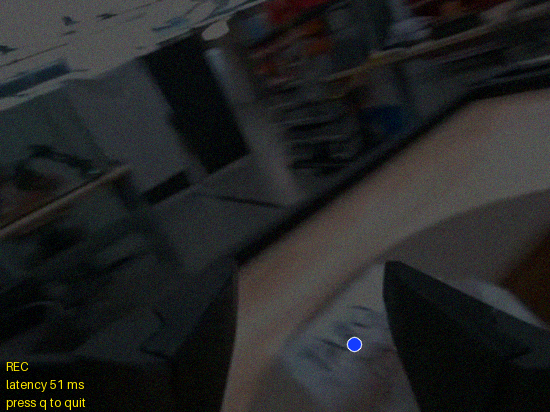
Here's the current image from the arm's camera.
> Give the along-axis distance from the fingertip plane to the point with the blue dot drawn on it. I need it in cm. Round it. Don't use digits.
two centimetres
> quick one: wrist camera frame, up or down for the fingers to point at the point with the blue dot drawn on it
down
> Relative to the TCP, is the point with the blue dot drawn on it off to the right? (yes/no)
yes
